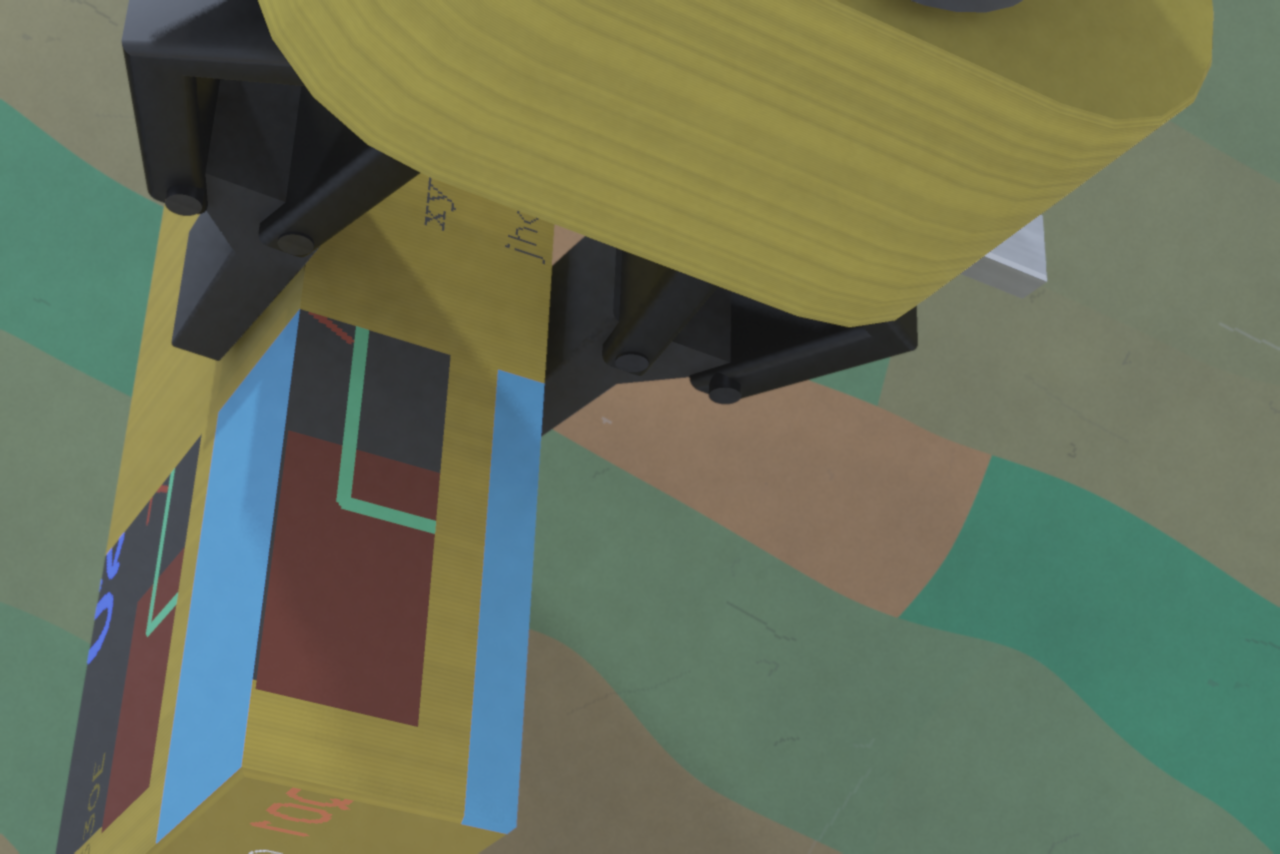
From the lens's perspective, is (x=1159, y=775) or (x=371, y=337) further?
(x=1159, y=775)

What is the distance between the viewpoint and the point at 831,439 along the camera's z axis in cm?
46.2

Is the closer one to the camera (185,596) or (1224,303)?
(185,596)

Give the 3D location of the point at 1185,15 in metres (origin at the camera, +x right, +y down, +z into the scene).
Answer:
(0.061, -0.046, 0.258)

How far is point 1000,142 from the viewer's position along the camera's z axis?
24.4cm

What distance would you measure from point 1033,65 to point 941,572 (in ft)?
0.747

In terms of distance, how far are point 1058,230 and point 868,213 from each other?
22.5 centimetres

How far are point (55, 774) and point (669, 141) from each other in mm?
252

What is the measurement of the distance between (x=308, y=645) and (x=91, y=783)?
0.069 m

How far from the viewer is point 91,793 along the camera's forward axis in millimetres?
325

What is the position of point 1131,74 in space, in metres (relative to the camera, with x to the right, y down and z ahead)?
(0.053, -0.038, 0.248)

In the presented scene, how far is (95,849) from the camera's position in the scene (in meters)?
0.314

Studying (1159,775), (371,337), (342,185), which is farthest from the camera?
(1159,775)

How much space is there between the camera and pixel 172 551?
321 mm

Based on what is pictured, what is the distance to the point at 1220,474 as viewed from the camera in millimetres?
461

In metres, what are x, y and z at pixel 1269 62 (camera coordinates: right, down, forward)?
(0.131, -0.076, 0.480)

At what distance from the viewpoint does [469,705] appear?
0.283 metres

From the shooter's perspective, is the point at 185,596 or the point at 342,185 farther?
the point at 185,596

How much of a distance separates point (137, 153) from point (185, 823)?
0.744ft

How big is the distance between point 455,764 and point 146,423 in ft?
0.347

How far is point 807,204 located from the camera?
25.5cm

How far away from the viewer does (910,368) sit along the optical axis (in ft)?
1.527

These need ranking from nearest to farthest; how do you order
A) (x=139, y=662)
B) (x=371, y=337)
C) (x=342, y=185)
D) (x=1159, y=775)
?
(x=342, y=185) → (x=371, y=337) → (x=139, y=662) → (x=1159, y=775)
